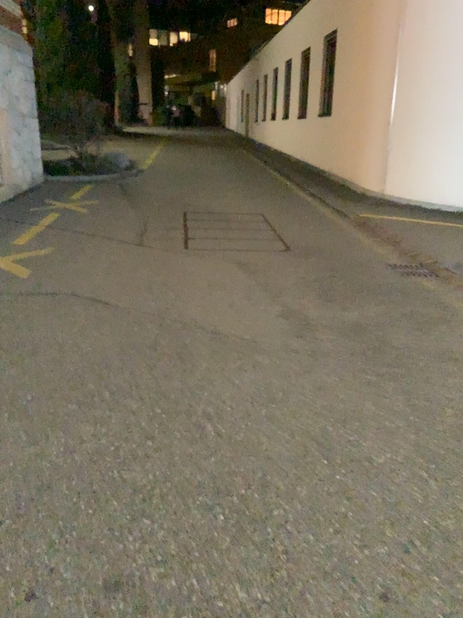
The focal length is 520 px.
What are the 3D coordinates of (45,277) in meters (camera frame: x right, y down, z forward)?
(-1.54, -0.20, 4.32)

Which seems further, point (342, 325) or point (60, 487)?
point (342, 325)

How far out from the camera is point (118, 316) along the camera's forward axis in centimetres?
364

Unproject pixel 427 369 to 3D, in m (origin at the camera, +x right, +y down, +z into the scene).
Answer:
(1.17, 0.40, 3.09)

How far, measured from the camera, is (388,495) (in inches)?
81.5

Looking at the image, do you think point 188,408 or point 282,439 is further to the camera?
point 188,408

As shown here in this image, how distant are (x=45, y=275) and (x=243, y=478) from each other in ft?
9.60

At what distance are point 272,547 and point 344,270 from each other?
11.6 feet

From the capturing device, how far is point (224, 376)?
2.91m

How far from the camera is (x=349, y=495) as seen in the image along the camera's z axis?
81.1 inches

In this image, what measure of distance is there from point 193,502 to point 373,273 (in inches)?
138

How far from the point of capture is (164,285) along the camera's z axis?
432 cm

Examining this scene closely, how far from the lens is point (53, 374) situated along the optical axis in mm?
2834

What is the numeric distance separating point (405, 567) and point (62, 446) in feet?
4.73

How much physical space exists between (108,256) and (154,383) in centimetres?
246

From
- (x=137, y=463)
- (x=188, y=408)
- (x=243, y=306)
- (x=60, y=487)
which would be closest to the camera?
(x=60, y=487)

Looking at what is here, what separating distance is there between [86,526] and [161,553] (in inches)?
11.7

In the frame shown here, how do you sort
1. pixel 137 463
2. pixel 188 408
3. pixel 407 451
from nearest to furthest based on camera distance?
1. pixel 137 463
2. pixel 407 451
3. pixel 188 408

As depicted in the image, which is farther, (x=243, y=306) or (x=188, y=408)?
(x=243, y=306)

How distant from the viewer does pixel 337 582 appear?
5.50 feet

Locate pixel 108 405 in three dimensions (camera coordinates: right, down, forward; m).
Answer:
(-0.61, 0.51, 2.58)

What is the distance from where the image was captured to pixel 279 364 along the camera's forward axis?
3082mm

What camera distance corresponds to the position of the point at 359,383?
290 cm
